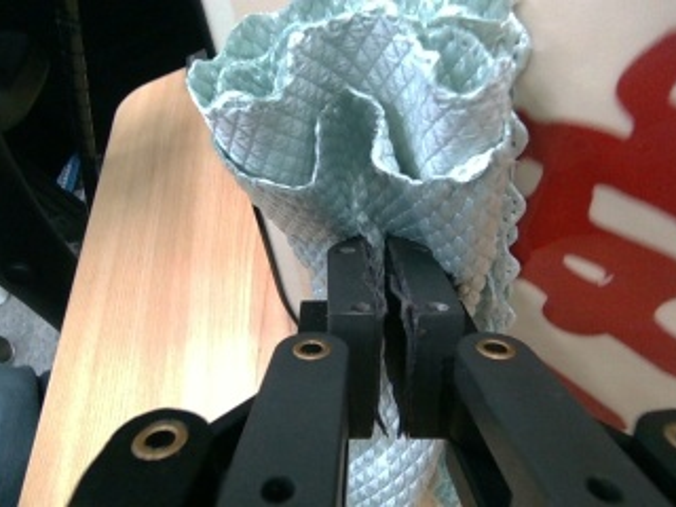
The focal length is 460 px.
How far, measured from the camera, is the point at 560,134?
67 millimetres

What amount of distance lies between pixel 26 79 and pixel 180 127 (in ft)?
0.31

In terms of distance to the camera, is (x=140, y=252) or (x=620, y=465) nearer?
(x=620, y=465)

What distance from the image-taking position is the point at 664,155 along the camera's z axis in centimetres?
5.9

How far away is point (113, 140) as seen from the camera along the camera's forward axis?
1.108 ft

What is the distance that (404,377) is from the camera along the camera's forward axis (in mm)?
82

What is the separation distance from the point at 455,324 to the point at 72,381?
220mm

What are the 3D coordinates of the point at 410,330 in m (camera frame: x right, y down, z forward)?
(0.012, 0.013, 0.076)

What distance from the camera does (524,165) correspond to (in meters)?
0.07

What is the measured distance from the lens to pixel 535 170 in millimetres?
74

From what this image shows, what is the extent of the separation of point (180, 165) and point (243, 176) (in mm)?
226

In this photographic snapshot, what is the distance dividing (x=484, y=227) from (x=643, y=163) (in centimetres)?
2.5

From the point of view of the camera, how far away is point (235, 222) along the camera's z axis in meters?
0.25

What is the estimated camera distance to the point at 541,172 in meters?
0.07

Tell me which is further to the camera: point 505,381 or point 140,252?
point 140,252

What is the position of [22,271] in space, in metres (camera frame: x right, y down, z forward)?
(-0.238, 0.014, 0.342)

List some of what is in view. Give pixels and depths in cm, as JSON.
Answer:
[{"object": "bunched cloth", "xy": [372, 127], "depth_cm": 8.4}]

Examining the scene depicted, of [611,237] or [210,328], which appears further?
[210,328]
